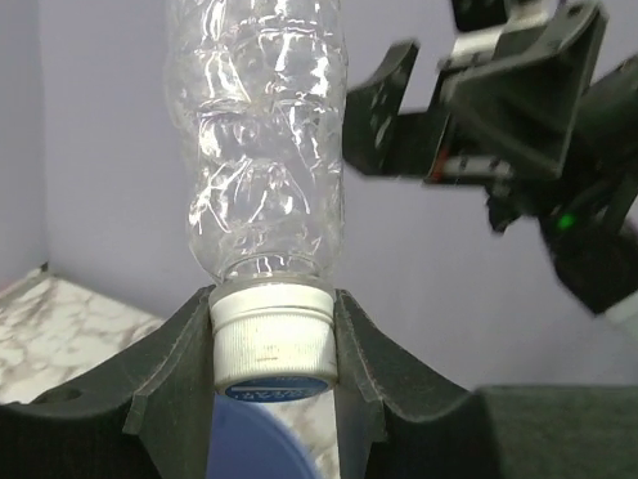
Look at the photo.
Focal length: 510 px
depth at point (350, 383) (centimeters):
8
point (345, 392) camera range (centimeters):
10
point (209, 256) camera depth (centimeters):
13
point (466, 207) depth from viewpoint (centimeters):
73
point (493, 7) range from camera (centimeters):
34
